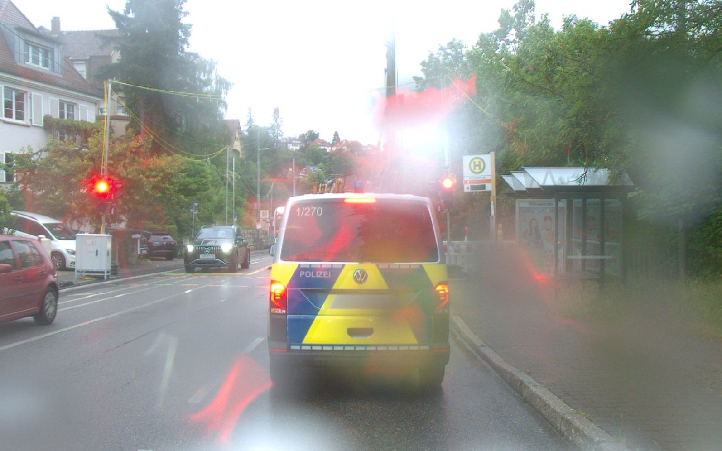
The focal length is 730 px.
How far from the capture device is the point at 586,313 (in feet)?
41.3

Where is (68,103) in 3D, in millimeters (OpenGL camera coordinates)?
(-15835, 6280, -39290)

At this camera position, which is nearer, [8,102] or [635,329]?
[635,329]

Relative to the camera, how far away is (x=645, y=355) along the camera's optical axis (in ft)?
29.8

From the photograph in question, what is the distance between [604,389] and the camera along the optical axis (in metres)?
6.79

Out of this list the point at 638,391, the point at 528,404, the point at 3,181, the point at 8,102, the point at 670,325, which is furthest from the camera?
the point at 8,102

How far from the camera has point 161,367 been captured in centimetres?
855

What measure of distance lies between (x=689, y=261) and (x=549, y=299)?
638 centimetres

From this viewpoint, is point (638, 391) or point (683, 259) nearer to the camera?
point (638, 391)

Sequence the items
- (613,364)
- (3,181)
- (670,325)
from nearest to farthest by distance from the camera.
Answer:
(613,364) → (670,325) → (3,181)

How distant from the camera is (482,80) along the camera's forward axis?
32012 millimetres

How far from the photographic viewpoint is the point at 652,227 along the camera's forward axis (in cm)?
2232

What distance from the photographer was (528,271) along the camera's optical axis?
19.2m

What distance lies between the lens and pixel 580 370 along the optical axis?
25.9 feet

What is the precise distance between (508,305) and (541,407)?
8224 mm

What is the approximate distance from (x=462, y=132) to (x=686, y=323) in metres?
23.8

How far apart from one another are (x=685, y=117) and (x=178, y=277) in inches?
663

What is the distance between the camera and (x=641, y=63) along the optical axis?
45.0 feet

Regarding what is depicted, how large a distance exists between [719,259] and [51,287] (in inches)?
631

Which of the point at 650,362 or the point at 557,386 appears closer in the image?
the point at 557,386

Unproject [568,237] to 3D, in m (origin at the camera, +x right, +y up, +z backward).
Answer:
(5.41, -0.28, -19.18)

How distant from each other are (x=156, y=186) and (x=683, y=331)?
24.3 meters

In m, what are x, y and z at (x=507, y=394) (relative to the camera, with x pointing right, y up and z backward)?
(1.48, -1.64, -7.43)
